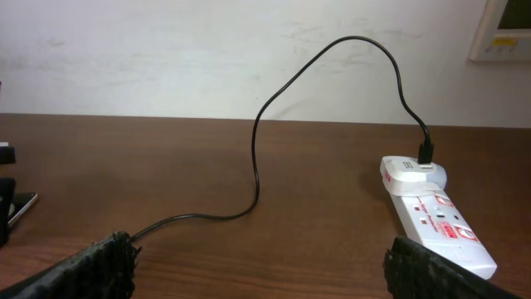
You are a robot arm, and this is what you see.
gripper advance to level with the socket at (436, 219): 164 mm.
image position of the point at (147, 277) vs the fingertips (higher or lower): Lower.
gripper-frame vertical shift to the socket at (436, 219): Down 121 mm.
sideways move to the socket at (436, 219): Right 189 mm.
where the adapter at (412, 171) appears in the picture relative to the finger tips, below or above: Above.
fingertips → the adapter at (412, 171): 305 mm.
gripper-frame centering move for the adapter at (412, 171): Right 186 mm, down 94 mm.
